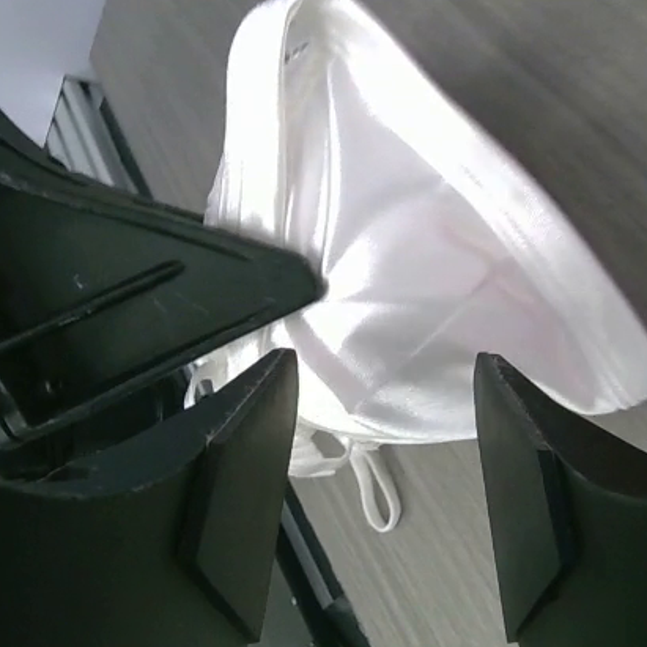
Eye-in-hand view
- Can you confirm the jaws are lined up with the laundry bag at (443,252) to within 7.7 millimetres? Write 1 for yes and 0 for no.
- 0
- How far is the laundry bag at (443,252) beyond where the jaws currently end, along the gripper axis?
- 27 millimetres
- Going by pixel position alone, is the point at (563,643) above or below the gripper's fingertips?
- below
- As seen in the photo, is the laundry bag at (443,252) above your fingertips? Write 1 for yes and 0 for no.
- 1
